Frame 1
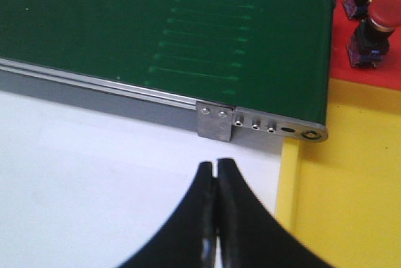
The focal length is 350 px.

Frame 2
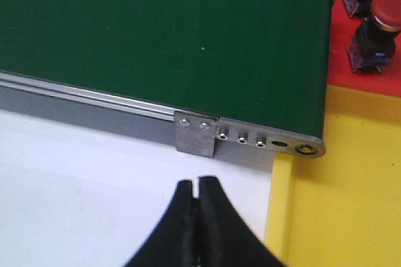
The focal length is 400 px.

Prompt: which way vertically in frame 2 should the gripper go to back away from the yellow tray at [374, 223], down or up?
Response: Up

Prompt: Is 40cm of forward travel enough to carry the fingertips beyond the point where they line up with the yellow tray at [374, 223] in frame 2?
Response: Yes

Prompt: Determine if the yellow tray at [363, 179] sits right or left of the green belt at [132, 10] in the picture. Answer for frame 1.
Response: Right

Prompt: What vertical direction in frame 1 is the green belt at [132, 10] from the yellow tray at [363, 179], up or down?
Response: Up

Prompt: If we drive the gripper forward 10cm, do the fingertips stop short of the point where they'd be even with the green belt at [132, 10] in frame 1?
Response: Yes

